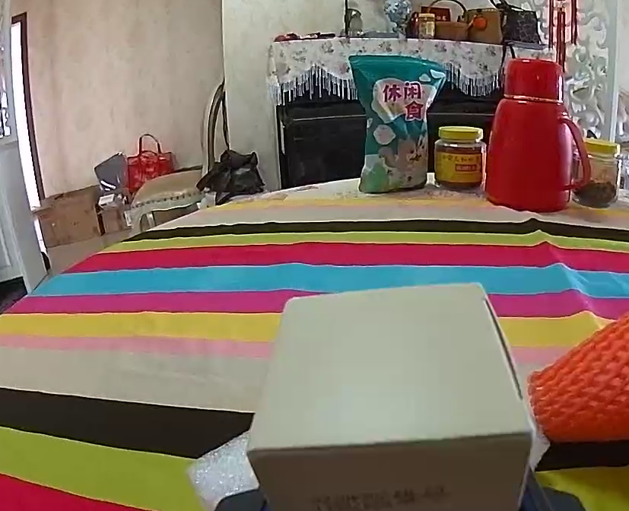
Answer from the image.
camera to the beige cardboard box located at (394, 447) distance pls 72 mm
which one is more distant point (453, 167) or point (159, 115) point (159, 115)
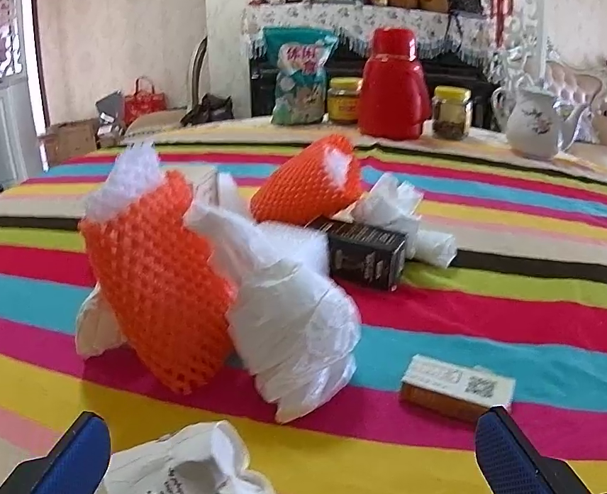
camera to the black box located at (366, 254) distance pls 354 mm
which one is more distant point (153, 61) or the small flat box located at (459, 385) point (153, 61)
